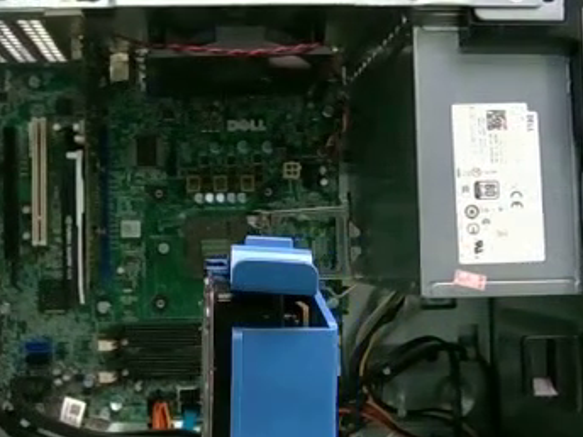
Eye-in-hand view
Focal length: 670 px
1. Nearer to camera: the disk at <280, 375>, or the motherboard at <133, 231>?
the disk
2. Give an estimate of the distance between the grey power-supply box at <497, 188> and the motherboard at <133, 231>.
23.5 centimetres
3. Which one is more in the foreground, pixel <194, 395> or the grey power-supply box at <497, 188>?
the grey power-supply box at <497, 188>
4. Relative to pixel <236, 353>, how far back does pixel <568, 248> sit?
21.8 centimetres
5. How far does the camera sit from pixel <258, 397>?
12.3 centimetres
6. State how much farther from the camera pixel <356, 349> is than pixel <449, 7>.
12.7 centimetres
